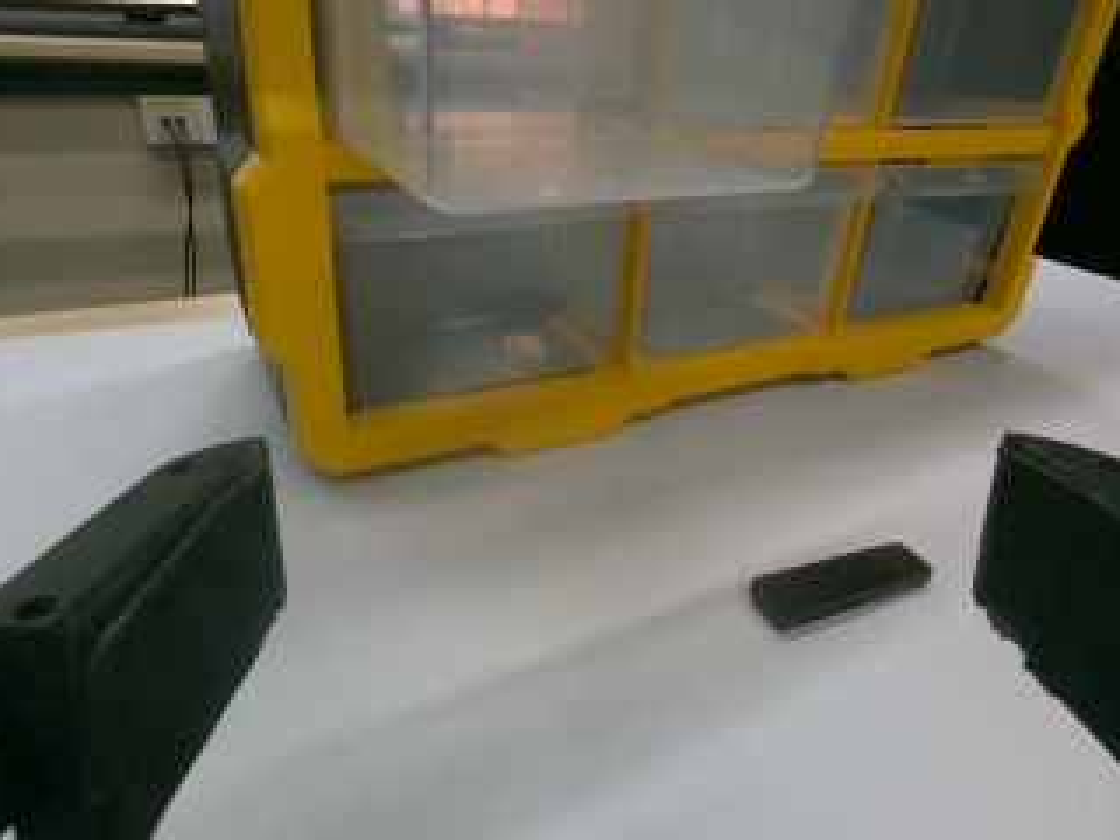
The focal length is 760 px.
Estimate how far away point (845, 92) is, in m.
0.317
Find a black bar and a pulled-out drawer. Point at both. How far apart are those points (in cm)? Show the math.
Black bar: at (838, 586), depth ≈ 23.8 cm
Pulled-out drawer: at (582, 106), depth ≈ 17.9 cm
Difference across the image ≈ 15.0 cm
Depth difference = 23.8 - 17.9 = 5.9 cm
Total distance = √(difference across the image² + depth difference²) = √(15.0² + 5.9²) = 16.1 cm
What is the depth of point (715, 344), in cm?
34.8
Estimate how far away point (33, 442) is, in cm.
29.1
